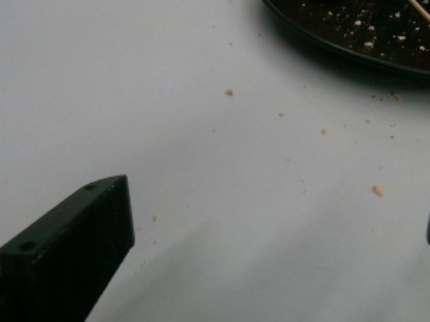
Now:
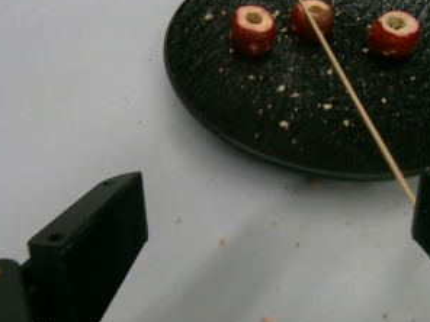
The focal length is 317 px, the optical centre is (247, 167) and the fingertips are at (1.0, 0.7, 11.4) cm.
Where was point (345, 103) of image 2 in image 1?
[416, 36]
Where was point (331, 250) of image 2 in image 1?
[423, 142]
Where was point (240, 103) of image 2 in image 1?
[326, 28]
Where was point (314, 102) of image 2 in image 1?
[389, 34]
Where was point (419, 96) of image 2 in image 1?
out of view
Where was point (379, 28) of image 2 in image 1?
out of view
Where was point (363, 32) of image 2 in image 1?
out of view
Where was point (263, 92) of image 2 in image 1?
[343, 23]
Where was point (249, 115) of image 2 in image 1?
[336, 36]
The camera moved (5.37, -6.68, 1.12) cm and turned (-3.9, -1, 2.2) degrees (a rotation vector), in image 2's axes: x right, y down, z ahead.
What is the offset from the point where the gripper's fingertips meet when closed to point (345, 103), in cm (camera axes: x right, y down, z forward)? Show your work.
In image 1: (416, 36)
Lens distortion: small
With the camera's turn undone = (416, 36) rotated by (3.9, 1, -2.2) degrees = (423, 2)
Parallax in y = 2 - 103 = -101 px
Pixels from centre = 2 - 167 = -165 px
Depth = (focal length × move down - pixels from centre × move ahead) / parallax = (317 × (-6.68) - (-165) × 1.12) / (-101) = (-2117.56 - (-184.8)) / (-101) = -1932.76 / (-101) = 19.1 cm
Right of the camera = (x - centre x) × depth / focal length = (345 - 247) × 19.1 / 317 = 5.9 cm
Down from the camera = (y - centre y) × depth / focal length = (103 - 167) × 19.1 / 317 = -3.9 cm
From the fingertips = (right, down, depth) - fingertips = (5.9, -3.9, 19.1) - (1.0, 0.7, 11.4) = (4.9, -4.6, 7.7) cm
Between the fingers? no
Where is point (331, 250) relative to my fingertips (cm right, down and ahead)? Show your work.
In image 1: (423, 142)
Lens distortion: small
With the camera's turn undone = (423, 142) rotated by (3.9, 1, -2.2) degrees = (430, 113)
Parallax in y = 113 - 250 = -137 px
Pixels from centre = 113 - 167 = -54 px
Depth = (focal length × move down - pixels from centre × move ahead) / parallax = (317 × (-6.68) - (-54) × 1.12) / (-137) = (-2117.56 - (-60.48)) / (-137) = -2057.08 / (-137) = 15.0 cm
Right of the camera = (x - centre x) × depth / focal length = (331 - 247) × 15.0 / 317 = 4.0 cm
Down from the camera = (y - centre y) × depth / focal length = (250 - 167) × 15.0 / 317 = 3.9 cm
From the fingertips = (right, down, depth) - fingertips = (4.0, 3.9, 15.0) - (1.0, 0.7, 11.4) = (3.0, 3.2, 3.6) cm
Between the fingers? no
